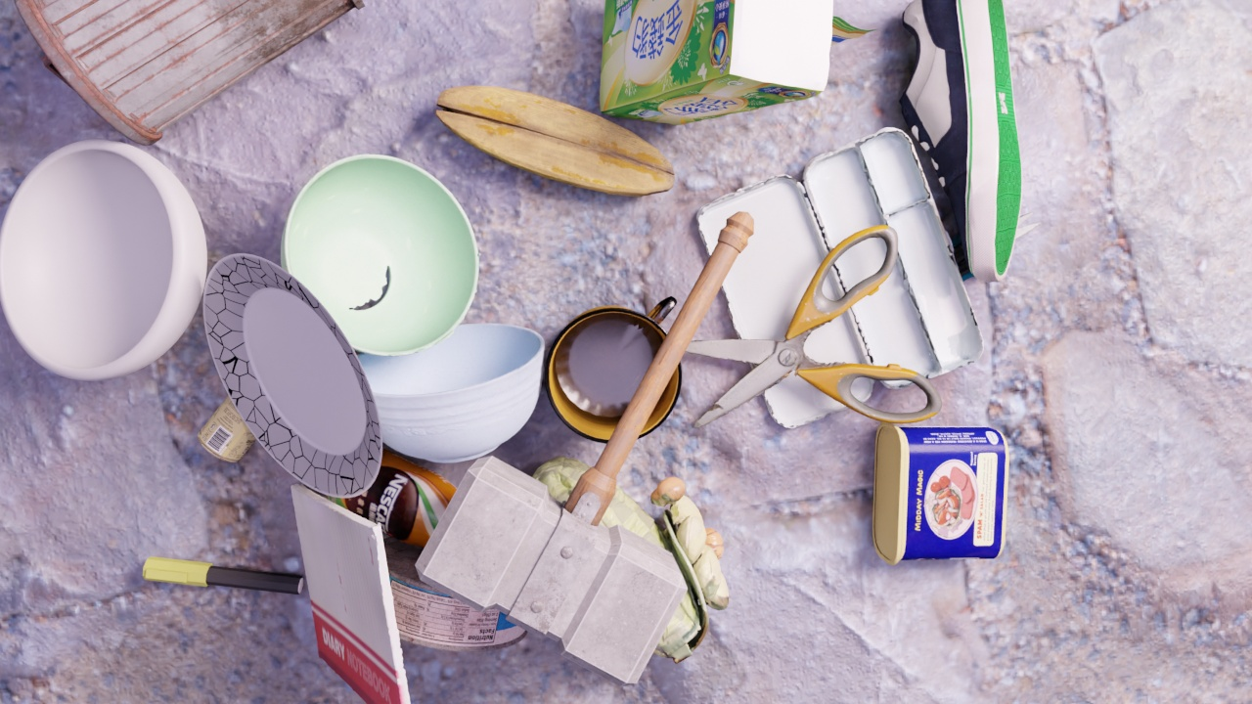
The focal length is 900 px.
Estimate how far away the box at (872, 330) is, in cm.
73.8
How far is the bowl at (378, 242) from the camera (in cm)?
68.4
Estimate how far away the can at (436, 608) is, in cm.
69.5
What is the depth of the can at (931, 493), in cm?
75.2
